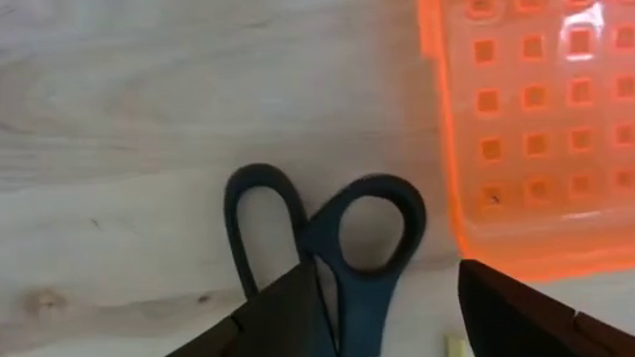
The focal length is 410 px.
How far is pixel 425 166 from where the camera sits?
0.143 metres

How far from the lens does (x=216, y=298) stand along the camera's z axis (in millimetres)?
156

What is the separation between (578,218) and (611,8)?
7.2 centimetres

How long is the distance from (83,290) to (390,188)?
0.395 feet

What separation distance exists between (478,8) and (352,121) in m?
0.056

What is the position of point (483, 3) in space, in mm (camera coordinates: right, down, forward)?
(55, -58, 135)

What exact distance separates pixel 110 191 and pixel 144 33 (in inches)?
2.24

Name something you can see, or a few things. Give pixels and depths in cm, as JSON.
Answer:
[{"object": "orange gridded panel", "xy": [585, 109], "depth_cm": 13.6}, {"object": "black-handled scissors", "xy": [323, 244], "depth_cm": 14.1}]

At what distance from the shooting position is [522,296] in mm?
78

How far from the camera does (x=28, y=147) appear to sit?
15.4 cm

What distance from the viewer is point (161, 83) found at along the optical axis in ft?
0.490

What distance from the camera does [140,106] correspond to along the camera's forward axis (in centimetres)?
15.1

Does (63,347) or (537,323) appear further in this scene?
(63,347)

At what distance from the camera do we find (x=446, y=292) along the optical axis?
15.0cm

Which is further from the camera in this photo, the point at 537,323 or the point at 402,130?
the point at 402,130

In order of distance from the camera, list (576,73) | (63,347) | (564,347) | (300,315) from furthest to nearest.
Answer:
(63,347)
(576,73)
(300,315)
(564,347)

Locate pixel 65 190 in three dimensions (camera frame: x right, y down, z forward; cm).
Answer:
(-9.1, 0.5, 15.5)

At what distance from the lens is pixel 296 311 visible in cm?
8.1
